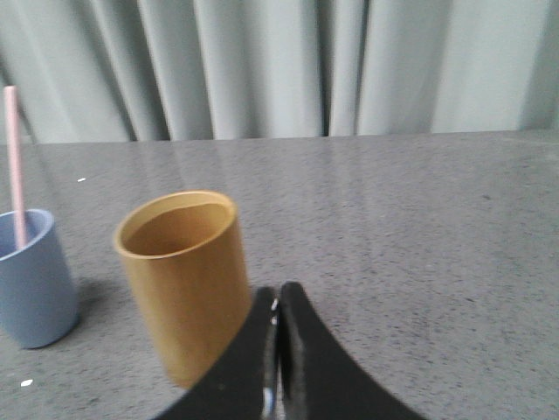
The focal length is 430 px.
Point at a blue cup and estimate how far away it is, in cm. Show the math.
Pixel: (34, 280)
Opposite edges: (39, 209), (39, 347)
Size in pixels = 347 - 209 = 138 px
Actual size ≈ 12.0 cm
Distance from the camera = focal length · actual size / size in pixels = 430 · 12.0 / 138 = 37.4 cm
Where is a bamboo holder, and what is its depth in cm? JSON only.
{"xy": [185, 280], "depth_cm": 27.0}
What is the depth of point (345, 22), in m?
0.601
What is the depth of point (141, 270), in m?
0.268
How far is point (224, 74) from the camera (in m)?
0.687
